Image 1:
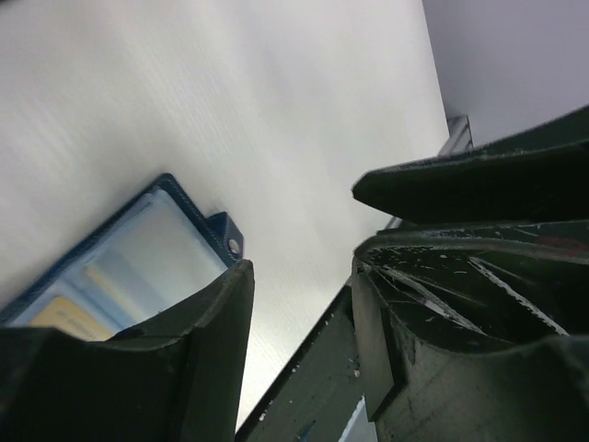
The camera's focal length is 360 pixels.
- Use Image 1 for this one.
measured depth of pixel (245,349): 12.8 centimeters
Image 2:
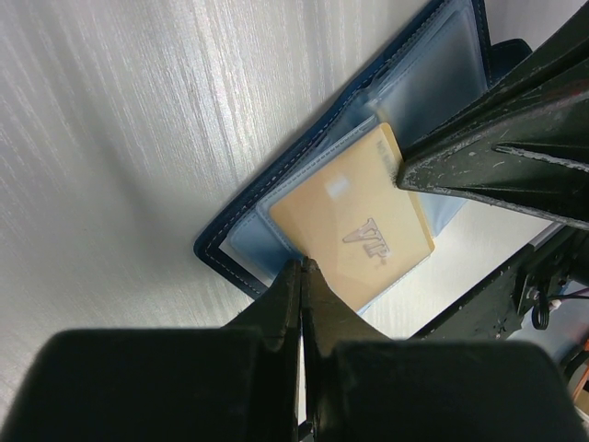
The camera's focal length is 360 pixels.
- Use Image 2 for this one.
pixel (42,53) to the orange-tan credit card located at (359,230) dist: 11.9 centimeters
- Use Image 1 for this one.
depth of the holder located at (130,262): 20.7 centimeters
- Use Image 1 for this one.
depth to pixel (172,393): 6.0 centimeters
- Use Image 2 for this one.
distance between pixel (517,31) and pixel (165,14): 17.5 centimeters
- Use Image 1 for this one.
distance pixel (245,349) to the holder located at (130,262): 11.4 centimeters
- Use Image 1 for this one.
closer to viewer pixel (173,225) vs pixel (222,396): pixel (222,396)
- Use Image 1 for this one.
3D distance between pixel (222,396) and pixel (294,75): 26.1 centimeters
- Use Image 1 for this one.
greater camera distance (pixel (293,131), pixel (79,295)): pixel (293,131)
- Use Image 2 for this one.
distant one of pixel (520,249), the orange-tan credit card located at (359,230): pixel (520,249)
